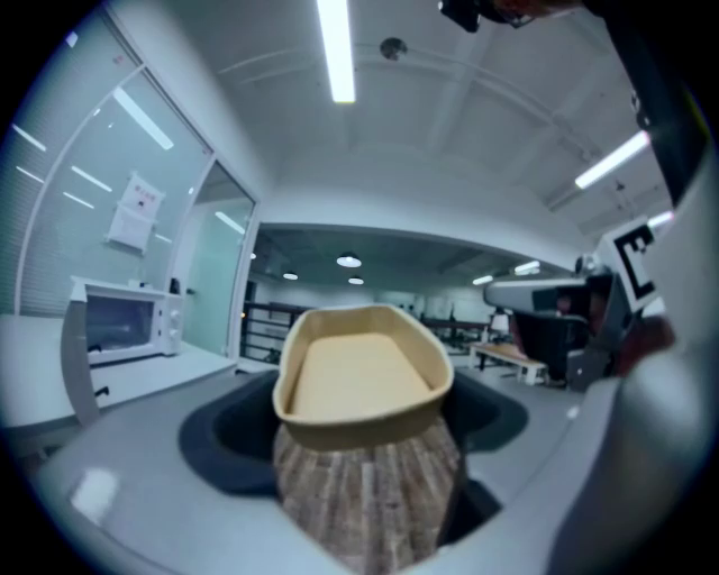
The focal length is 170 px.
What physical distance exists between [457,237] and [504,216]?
1.15m

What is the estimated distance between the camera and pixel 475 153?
6.911ft

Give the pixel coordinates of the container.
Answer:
(362, 370)

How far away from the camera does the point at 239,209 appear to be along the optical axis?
1.76m

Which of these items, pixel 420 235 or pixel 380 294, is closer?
pixel 420 235

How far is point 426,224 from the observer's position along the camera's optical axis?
2077 millimetres

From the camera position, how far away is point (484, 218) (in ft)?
7.00

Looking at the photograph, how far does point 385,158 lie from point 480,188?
160.0 cm

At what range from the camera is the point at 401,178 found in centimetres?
216.4

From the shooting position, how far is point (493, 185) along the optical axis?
7.259 ft

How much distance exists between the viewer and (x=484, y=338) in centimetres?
161.4

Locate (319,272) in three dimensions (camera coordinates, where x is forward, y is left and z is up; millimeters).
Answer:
(6031, 1510, 565)

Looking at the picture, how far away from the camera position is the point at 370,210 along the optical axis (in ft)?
6.84

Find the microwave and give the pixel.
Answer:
[120, 323]

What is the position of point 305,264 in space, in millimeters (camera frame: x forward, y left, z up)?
(6078, 2085, 870)

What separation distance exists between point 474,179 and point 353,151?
79.66 inches

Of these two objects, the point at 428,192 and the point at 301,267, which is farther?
the point at 301,267

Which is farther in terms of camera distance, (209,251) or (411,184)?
(411,184)

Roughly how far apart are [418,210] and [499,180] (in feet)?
6.33
